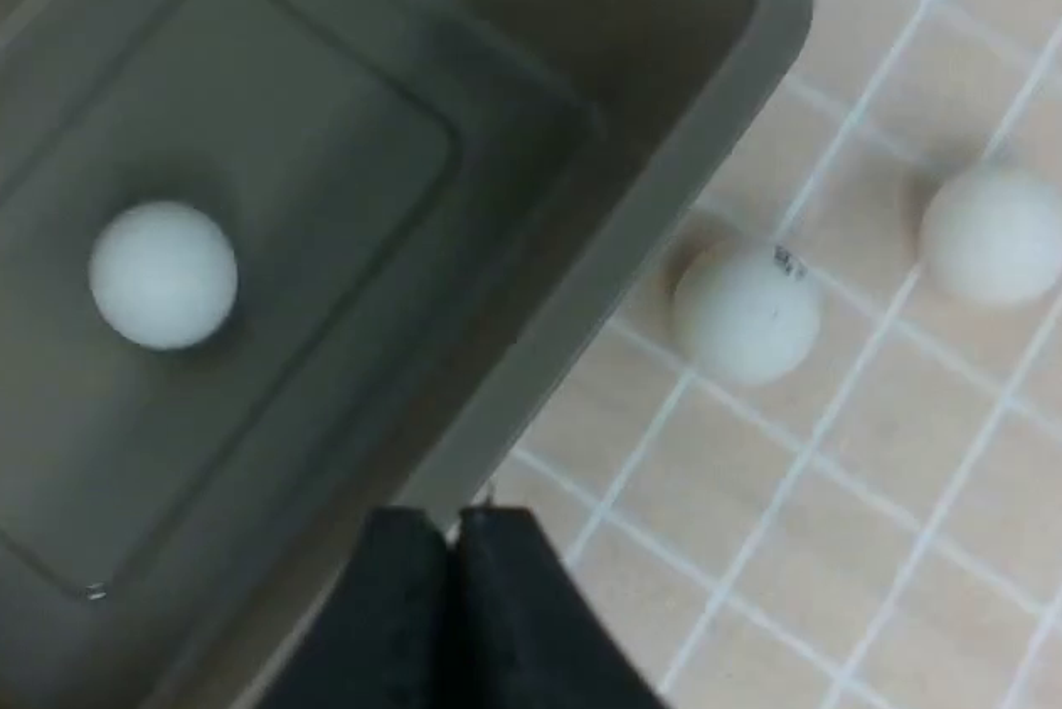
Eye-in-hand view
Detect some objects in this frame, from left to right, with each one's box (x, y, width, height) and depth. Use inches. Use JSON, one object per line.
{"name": "white ball", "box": [89, 200, 148, 150], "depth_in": 15.6}
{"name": "white ball", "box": [672, 246, 151, 140], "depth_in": 16.4}

